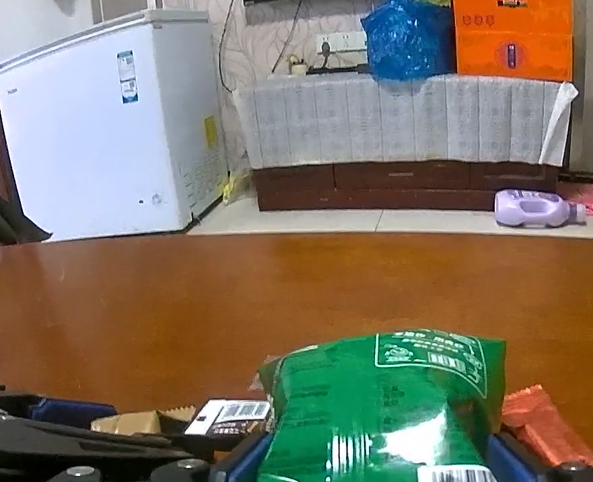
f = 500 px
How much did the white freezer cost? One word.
Unknown
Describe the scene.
A gripper at the bottom of the view is at a shiny brown wooden table, with a green plastic packet between its jaws and a few smaller packets nearby. Behind the table are a white chest freezer on the left and a low dark wooden cabinet draped with a pale cloth. A blue plastic bag and orange boxes sit on the cabinet, and a purple bottle lies on the floor.
What depth would a depth sensor at the camera report for the orange wrapper @ [548, 431]? A rough figure will do. Tell me briefly.
21 centimetres, roughly.
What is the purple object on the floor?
A plastic jug with a handle
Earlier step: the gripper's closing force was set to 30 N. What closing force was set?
The closing force was set to 30 N.
What distance separates point [108, 208] from the camera? A rough figure will do. Tell me briefly.
Somewhere near 198 centimetres.
What's the z-distance of point [109, 320] from the camera? A rough figure will do. Tell me briefly.
The depth is 38 centimetres.
